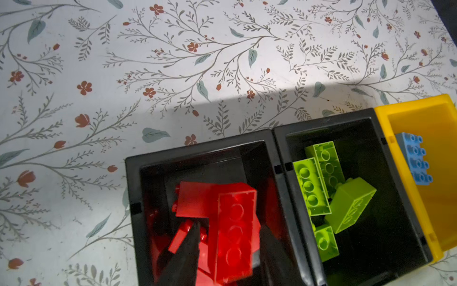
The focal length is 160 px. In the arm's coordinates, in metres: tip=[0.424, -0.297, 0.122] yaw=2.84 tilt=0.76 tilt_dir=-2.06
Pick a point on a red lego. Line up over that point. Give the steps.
Red lego: at (236, 223)
Going straight down, the gripper lands at: (219, 220)
Gap right in the image ~ 0.015 m
Gap up in the image ~ -0.003 m
Image right, in the arm's axes = (cos(yaw), sin(yaw)) = (cos(2.84), sin(2.84)) = (-0.955, 0.297)
Image up, in the arm's axes = (-sin(yaw), cos(yaw)) = (-0.297, -0.955)
Move = gap right * image right + gap up * image up = 0.015 * (-0.955, 0.297) + (-0.003) * (-0.297, -0.955) = (-0.013, 0.007) m
Goal = tip + move = (0.424, -0.297) + (-0.013, 0.007) = (0.411, -0.290) m
Distance to move = sqrt((-0.013)**2 + 0.007**2) = 0.015 m
Lined up to begin with (within 0.02 m)? 0.015 < 0.02, so yes
